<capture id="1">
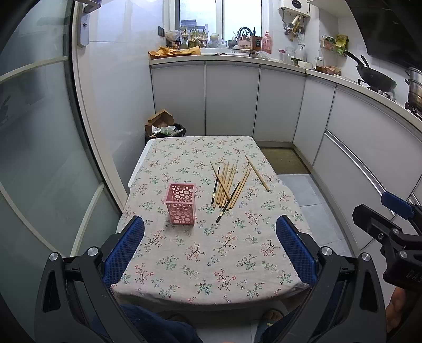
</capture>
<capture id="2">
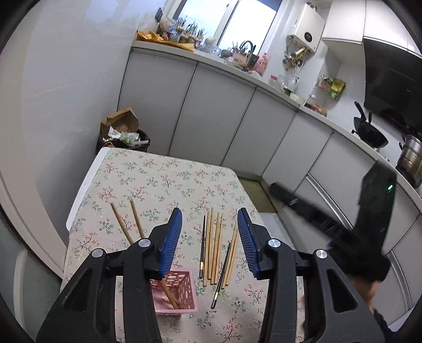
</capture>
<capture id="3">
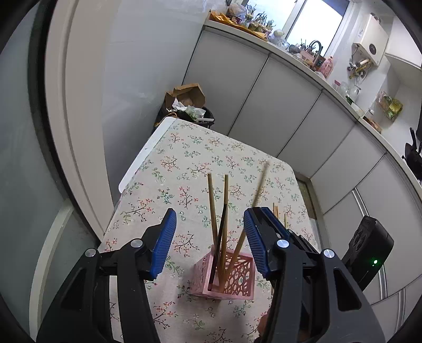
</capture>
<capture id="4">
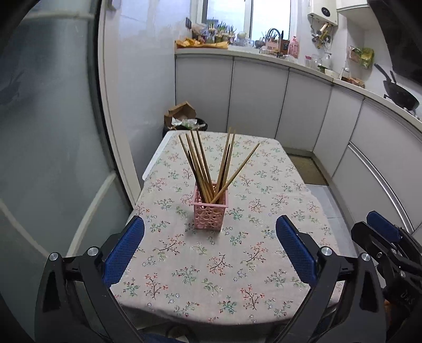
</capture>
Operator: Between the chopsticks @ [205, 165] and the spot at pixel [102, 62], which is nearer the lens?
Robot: Measured from the camera, the closer of the spot at pixel [102, 62] and the chopsticks @ [205, 165] is the spot at pixel [102, 62].
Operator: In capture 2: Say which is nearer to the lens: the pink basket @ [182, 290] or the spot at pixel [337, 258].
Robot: Checking the pink basket @ [182, 290] against the spot at pixel [337, 258], the one with less depth is the spot at pixel [337, 258].
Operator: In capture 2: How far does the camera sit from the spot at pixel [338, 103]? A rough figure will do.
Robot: Looking through the camera, the spot at pixel [338, 103] is about 1141 mm away.
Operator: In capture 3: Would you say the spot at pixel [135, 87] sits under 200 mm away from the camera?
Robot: no
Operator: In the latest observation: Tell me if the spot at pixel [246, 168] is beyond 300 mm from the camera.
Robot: yes
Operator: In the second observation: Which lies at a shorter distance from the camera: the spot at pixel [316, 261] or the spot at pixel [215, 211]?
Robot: Between the spot at pixel [215, 211] and the spot at pixel [316, 261], the nearer to the camera turns out to be the spot at pixel [316, 261].
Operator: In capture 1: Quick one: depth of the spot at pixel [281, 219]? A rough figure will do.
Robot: The scene depth at the spot at pixel [281, 219] is 103 mm.
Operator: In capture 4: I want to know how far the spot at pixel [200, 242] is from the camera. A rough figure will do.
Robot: The camera's distance to the spot at pixel [200, 242] comes out to 367 mm.
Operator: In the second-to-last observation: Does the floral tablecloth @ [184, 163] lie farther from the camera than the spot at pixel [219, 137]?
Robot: no
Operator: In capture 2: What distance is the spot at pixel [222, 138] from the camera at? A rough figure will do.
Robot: The camera sees the spot at pixel [222, 138] at a depth of 1107 mm.
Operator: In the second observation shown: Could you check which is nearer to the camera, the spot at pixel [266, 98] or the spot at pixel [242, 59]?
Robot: Of the two, the spot at pixel [266, 98] and the spot at pixel [242, 59], the one nearest the camera is the spot at pixel [266, 98].
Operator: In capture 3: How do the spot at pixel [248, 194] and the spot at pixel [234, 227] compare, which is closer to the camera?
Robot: The nearer to the camera, of the spot at pixel [248, 194] and the spot at pixel [234, 227], is the spot at pixel [234, 227].
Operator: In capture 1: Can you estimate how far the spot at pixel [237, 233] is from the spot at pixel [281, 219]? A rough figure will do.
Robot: The distance of the spot at pixel [281, 219] from the spot at pixel [237, 233] is about 364 mm.
